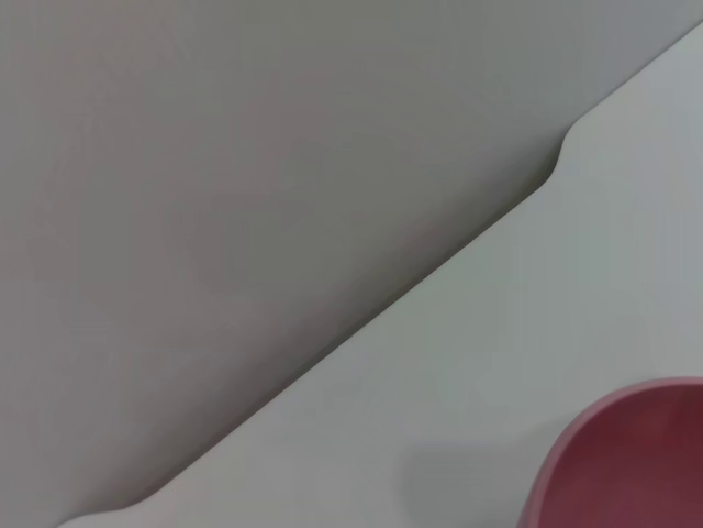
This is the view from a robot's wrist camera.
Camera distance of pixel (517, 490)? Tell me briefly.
Looking through the camera, pixel (517, 490) is about 32.7cm away.

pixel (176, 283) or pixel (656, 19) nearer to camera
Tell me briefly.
Of pixel (656, 19) and pixel (176, 283), the one nearer the lens is pixel (176, 283).

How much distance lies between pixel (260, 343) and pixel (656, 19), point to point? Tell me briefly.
The distance of pixel (260, 343) from pixel (656, 19) is about 33.9cm.

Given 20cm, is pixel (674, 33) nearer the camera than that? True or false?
false

